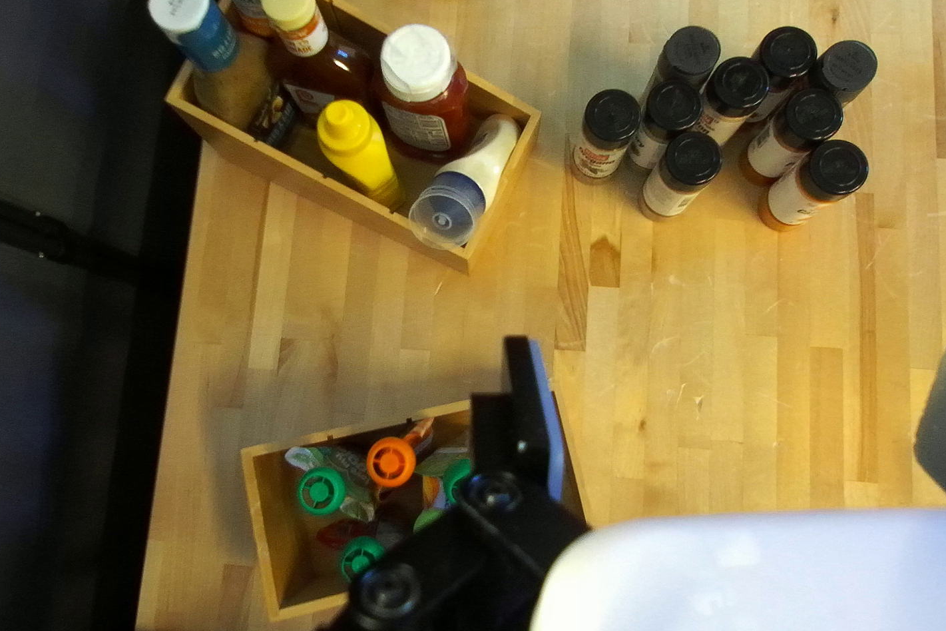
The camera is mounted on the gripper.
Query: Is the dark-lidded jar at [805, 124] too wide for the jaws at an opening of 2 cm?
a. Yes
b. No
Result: a.
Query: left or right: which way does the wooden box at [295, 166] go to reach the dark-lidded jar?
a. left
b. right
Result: b.
